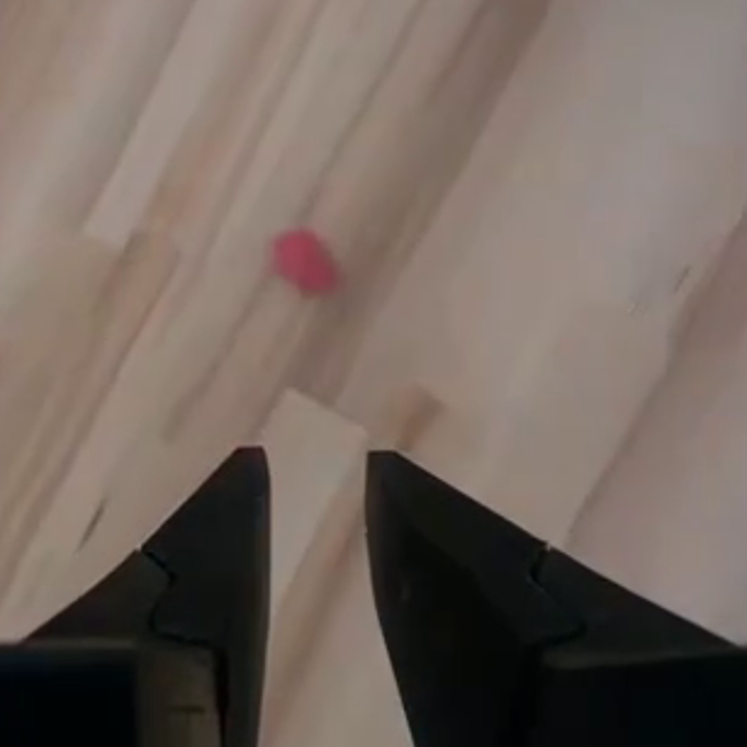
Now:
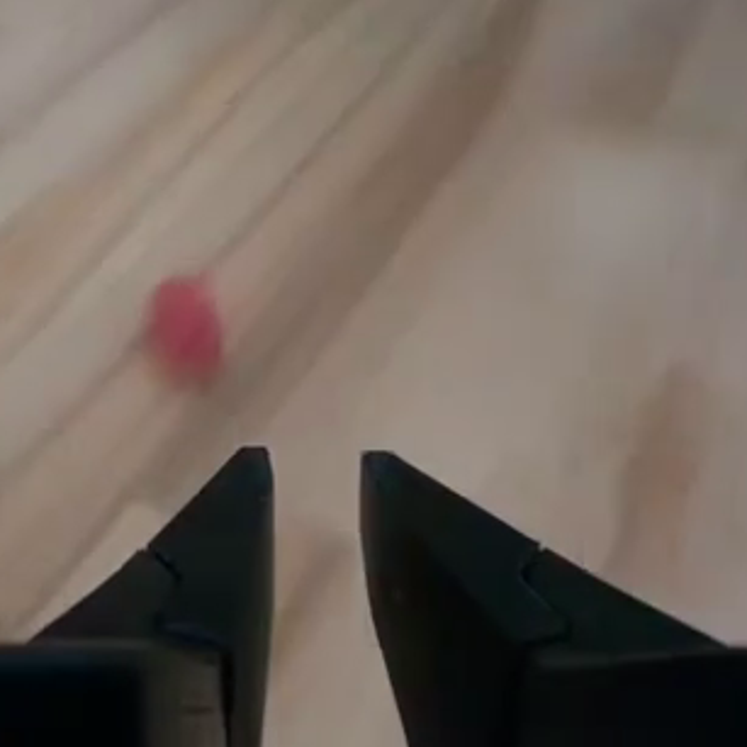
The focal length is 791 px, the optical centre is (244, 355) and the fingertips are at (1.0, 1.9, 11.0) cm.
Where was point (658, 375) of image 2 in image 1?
[744, 195]
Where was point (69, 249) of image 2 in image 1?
[207, 192]
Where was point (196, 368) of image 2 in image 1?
[317, 284]
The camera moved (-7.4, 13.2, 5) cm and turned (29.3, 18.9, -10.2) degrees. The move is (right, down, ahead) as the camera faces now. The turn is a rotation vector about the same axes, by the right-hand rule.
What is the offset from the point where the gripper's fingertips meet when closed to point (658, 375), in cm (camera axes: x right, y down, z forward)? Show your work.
Match in image 1: (744, 195)
Lens distortion: small
Without the rotation = (744, 195) rotated by (-29.3, -18.9, 10.2) degrees = (428, 669)
Parallax in y = 669 − 375 = 294 px
Pixels from centre = 669 − 355 = 314 px
Depth = (focal length × move down − pixels from centre × move ahead) ÷ parallax = (791 × 13.2 − 314 × 5) ÷ 294 = (10441.2 − 1570) ÷ 294 = 8871.2 ÷ 294 = 30.2 cm
Right of the camera = (x − centre x) × depth ÷ focal length = (658 − 244) × 30.2 ÷ 791 = 15.8 cm
Down from the camera = (y − centre y) × depth ÷ focal length = (375 − 355) × 30.2 ÷ 791 = 0.8 cm
From the fingertips = (right, down, depth) − fingertips = (15.8, 0.8, 30.2) − (1.0, 1.9, 11.0) = (14.8, -1.1, 19.2) cm
Between the fingers? no
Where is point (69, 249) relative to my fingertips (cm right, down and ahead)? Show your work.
Match in image 1: (207, 192)
Lens distortion: small
Without the rotation = (207, 192) rotated by (-29.3, -18.9, 10.2) degrees = (-84, 581)
Parallax in y = 581 − 249 = 332 px
Pixels from centre = 581 − 355 = 226 px
Depth = (focal length × move down − pixels from centre × move ahead) ÷ parallax = (791 × 13.2 − 226 × 5) ÷ 332 = (10441.2 − 1130) ÷ 332 = 9311.2 ÷ 332 = 28.0 cm
Right of the camera = (x − centre x) × depth ÷ focal length = (69 − 244) × 28.0 ÷ 791 = -6.2 cm
Down from the camera = (y − centre y) × depth ÷ focal length = (249 − 355) × 28.0 ÷ 791 = -3.8 cm
From the fingertips = (right, down, depth) − fingertips = (-6.2, -3.8, 28.0) − (1.0, 1.9, 11.0) = (-7.2, -5.7, 17.0) cm
Between the fingers? no
